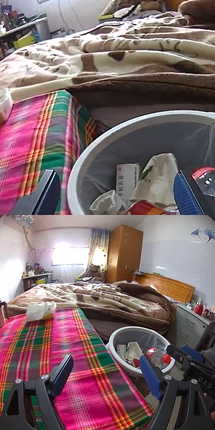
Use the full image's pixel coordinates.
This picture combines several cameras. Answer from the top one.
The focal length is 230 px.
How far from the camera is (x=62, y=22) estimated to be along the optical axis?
2715 mm

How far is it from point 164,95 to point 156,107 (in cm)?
3.9

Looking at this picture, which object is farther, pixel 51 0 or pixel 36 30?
pixel 51 0

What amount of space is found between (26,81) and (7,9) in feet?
7.134

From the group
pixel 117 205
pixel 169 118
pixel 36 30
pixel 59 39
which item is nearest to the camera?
pixel 117 205

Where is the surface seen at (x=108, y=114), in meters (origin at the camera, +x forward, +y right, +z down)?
(0.625, 0.004, 0.020)

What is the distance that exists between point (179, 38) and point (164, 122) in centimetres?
64.8

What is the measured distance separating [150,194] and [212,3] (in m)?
1.055

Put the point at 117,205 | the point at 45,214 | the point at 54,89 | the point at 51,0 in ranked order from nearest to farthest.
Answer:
the point at 45,214
the point at 117,205
the point at 54,89
the point at 51,0

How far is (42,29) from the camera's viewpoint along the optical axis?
250.0cm

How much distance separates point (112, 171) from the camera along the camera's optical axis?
1.155ft

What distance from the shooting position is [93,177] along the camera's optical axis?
1.053 ft

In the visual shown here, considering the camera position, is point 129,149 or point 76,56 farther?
point 76,56

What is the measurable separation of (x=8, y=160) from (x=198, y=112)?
1.046 feet

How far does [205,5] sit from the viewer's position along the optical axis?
104.3 centimetres

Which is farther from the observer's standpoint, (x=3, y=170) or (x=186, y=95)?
(x=186, y=95)

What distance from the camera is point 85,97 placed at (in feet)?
2.043

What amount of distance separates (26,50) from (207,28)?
4.145 ft

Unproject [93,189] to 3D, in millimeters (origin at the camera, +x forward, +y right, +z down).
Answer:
(313, -20, 114)

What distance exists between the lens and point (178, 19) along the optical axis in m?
1.205

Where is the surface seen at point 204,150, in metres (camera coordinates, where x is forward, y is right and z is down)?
(0.334, 0.149, 0.066)

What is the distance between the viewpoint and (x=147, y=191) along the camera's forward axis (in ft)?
1.068

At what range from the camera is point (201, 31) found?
0.877 m
